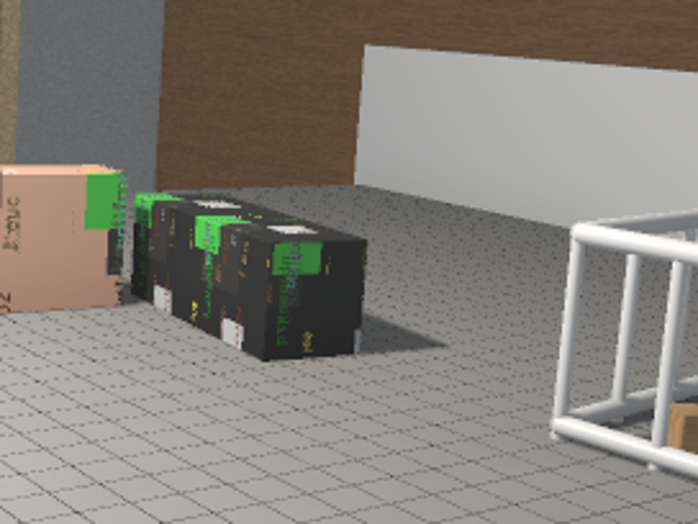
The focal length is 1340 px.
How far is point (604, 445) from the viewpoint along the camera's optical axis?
0.646m

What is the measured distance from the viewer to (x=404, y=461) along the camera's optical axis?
612mm

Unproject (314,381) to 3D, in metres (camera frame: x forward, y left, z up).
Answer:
(0.731, 0.019, -0.065)

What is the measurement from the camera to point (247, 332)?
77.4cm

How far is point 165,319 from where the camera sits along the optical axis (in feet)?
2.766

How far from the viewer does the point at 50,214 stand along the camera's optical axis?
82.6 centimetres

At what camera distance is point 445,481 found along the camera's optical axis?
59.0cm

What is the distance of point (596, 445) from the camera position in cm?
64.9

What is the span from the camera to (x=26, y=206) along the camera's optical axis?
0.816 meters

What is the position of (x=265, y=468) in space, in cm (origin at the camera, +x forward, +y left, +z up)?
(58.4, 3.6, -9.0)

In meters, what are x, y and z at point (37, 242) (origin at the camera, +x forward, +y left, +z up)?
(0.825, 0.194, 0.012)

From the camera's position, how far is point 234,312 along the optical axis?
2.577 ft
